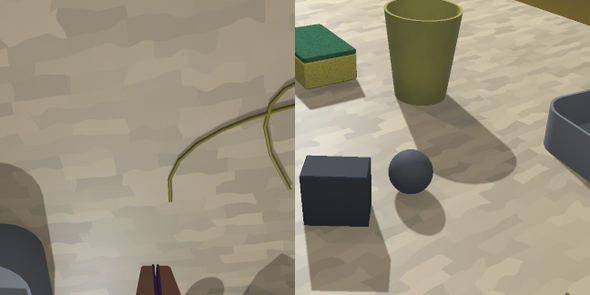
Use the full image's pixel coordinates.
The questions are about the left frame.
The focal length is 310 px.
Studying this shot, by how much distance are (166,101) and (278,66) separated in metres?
0.077

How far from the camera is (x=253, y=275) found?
1.051 feet

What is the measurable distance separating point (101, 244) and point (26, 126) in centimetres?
13.6

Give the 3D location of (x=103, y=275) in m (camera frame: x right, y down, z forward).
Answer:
(-0.046, 0.134, 0.318)

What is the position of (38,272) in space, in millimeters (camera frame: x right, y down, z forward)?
(-102, 116, 280)

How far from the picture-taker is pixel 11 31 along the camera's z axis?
193 millimetres

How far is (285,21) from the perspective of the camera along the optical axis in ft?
0.642

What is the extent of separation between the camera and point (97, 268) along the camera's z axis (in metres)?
0.313

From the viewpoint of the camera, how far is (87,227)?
11.14 inches

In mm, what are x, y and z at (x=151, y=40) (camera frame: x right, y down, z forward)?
(2, -68, 199)

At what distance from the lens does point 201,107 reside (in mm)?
224

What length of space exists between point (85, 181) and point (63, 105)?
2.73 inches

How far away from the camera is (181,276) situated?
1.050 feet

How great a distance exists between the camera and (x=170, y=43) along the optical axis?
0.658 feet

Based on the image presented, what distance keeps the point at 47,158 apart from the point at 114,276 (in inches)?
6.05

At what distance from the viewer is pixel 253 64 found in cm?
20.9
